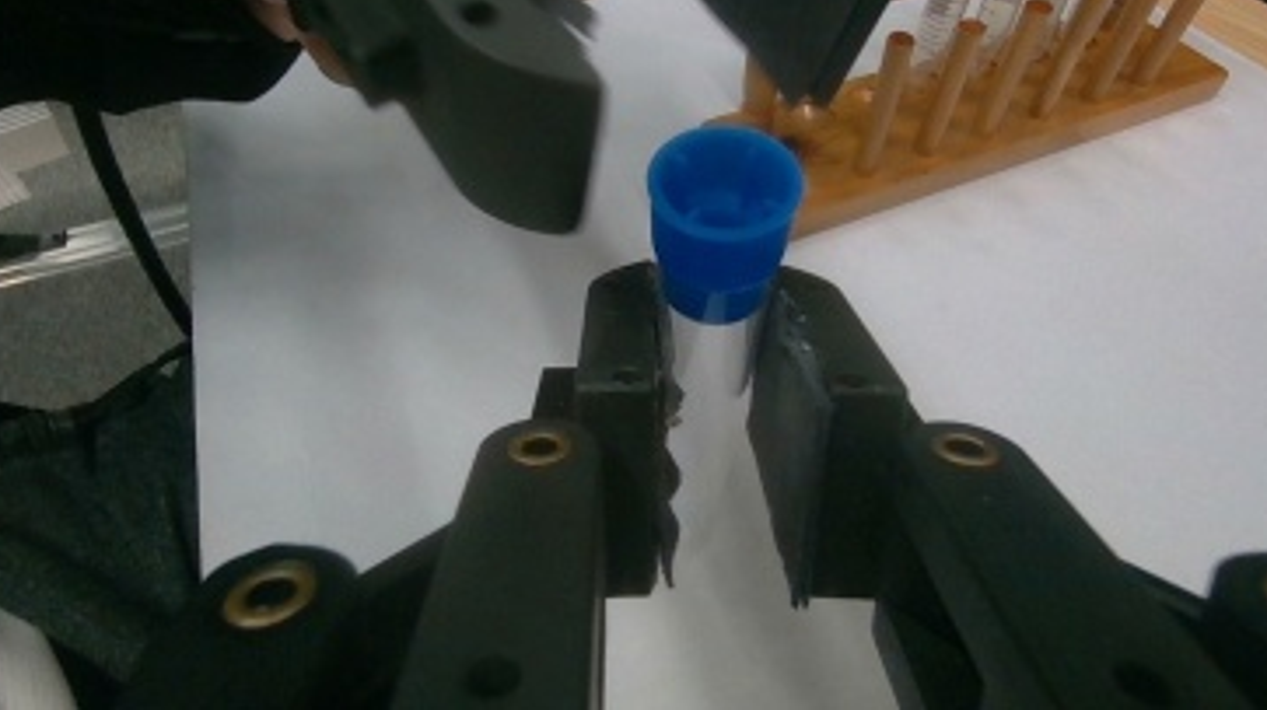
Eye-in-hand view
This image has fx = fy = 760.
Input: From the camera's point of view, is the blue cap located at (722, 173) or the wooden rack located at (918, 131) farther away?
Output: Between the wooden rack located at (918, 131) and the blue cap located at (722, 173), the object deeper in the scene is the wooden rack.
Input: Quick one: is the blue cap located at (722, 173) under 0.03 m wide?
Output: Yep
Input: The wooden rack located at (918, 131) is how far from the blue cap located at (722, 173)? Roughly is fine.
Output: Going straight from the blue cap located at (722, 173) to the wooden rack located at (918, 131) covers 26 cm.
